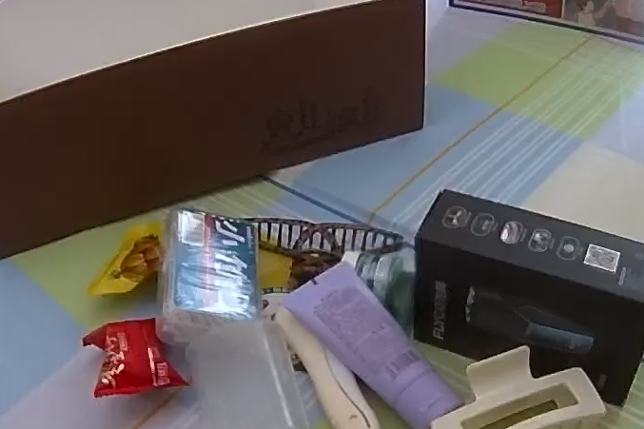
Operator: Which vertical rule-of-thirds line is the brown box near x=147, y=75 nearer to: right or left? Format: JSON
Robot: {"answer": "left"}
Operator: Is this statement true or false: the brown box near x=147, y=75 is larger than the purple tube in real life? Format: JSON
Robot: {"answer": "true"}
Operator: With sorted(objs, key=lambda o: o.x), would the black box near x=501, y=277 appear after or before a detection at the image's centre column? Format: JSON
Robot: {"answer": "after"}
